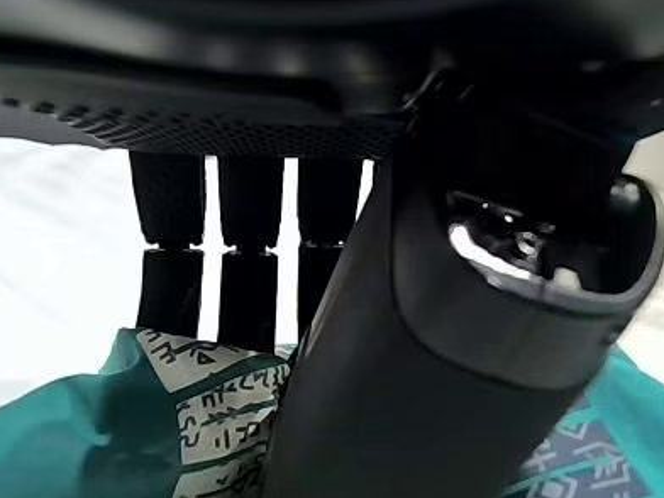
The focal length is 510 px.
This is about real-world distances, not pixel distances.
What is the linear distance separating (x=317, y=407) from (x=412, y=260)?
0.030 m

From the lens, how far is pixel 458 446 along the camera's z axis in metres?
0.070

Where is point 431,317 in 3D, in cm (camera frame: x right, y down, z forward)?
(1.2, 0.8, 6.1)

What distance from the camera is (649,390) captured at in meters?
0.157

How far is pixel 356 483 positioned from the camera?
0.078 metres

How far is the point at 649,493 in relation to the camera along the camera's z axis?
0.434 feet

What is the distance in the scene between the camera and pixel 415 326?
6.3cm

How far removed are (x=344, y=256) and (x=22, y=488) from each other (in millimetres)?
123

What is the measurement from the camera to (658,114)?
0.205 ft

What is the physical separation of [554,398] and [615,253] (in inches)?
0.77

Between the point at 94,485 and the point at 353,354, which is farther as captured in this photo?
the point at 94,485

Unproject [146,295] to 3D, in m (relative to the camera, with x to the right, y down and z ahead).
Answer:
(-0.052, 0.013, 0.141)

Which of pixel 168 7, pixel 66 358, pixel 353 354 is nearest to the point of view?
pixel 168 7

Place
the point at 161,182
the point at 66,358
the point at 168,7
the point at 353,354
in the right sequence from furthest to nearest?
the point at 66,358 > the point at 161,182 > the point at 353,354 > the point at 168,7

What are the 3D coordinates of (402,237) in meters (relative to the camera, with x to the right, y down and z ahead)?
(0.008, -0.001, 0.062)

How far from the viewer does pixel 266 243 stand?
0.479ft

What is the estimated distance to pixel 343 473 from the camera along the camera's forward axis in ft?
0.254

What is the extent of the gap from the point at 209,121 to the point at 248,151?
0.064 feet

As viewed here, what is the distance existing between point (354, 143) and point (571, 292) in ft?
0.141

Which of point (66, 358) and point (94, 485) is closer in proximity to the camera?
point (94, 485)

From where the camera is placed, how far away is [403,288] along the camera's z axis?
0.062 meters

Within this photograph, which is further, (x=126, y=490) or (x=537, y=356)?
(x=126, y=490)

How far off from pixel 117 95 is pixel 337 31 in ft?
0.098
